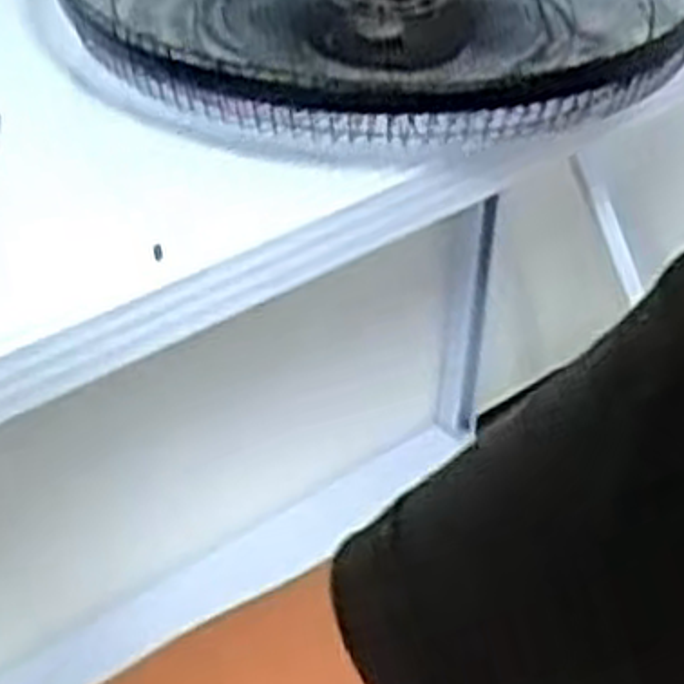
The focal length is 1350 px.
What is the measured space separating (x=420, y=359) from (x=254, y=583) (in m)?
0.39

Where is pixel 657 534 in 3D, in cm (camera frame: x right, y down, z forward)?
(6.8, 4.2, 28.6)

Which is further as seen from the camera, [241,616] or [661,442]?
[241,616]

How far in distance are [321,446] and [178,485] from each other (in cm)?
22.8

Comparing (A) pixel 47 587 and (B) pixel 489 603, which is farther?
(A) pixel 47 587

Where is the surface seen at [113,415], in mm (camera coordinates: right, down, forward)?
(-245, 80, 1470)

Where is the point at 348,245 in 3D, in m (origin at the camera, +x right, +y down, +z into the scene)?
(0.005, -0.065, 0.931)

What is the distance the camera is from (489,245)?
68.83 inches

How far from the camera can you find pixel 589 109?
0.94 m

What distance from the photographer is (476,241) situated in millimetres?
1725

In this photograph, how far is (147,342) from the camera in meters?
0.84

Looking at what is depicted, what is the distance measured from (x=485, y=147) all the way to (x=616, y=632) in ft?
2.21

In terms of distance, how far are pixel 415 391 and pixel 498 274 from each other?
19.9cm

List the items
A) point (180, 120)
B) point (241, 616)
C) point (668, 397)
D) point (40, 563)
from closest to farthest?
point (668, 397)
point (241, 616)
point (180, 120)
point (40, 563)

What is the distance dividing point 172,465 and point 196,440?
42mm

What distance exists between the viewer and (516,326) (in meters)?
1.92

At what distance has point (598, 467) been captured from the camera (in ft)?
0.94

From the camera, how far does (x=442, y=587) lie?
292 mm

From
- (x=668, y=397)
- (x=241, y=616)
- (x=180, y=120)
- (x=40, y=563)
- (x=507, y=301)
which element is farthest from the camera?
(x=507, y=301)

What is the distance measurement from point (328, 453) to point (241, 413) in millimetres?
225

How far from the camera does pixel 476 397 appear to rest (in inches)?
77.50

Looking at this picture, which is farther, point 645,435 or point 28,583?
point 28,583

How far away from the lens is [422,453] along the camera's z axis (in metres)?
1.90
